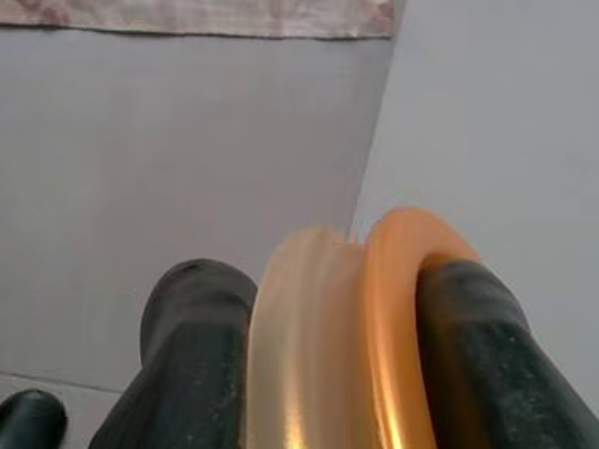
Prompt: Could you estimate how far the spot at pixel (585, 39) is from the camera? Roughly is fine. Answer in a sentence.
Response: The distance between the lens and the spot at pixel (585, 39) is 47 cm.

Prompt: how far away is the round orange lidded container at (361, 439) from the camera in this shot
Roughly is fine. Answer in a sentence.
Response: The range from the camera to the round orange lidded container at (361, 439) is 6 cm.

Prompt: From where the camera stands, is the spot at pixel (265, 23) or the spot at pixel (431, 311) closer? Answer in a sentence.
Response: Of the spot at pixel (265, 23) and the spot at pixel (431, 311), the shallower in depth is the spot at pixel (431, 311).

